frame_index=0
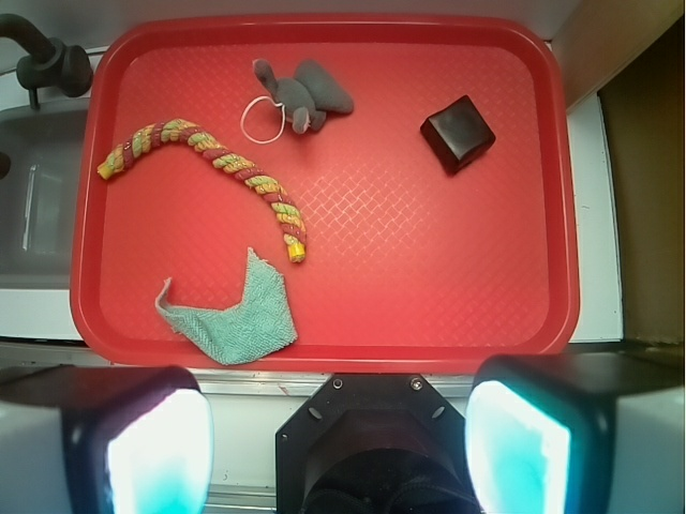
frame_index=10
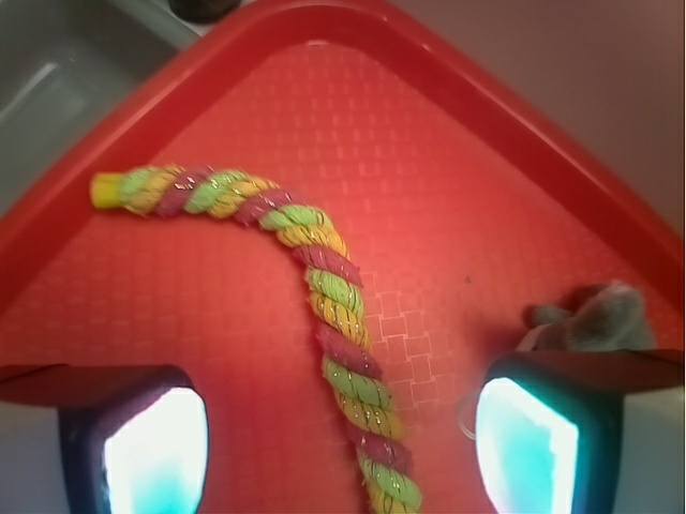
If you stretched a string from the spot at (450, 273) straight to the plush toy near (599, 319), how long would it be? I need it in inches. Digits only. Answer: 2.5
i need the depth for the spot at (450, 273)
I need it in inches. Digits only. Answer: 5.8
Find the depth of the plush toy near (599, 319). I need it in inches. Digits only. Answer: 3.5
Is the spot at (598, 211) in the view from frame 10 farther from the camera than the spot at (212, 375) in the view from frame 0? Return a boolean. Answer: False
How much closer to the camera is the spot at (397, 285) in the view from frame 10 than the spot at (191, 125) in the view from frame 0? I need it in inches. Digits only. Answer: 6.1
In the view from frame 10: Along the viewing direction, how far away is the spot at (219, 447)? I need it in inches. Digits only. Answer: 4.7
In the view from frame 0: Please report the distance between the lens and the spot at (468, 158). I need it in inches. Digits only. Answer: 11.2
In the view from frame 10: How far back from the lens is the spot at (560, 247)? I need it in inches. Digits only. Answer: 6.1
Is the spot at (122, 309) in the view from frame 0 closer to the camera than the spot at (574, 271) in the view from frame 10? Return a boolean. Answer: False
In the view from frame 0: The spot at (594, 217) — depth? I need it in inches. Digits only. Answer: 11.7
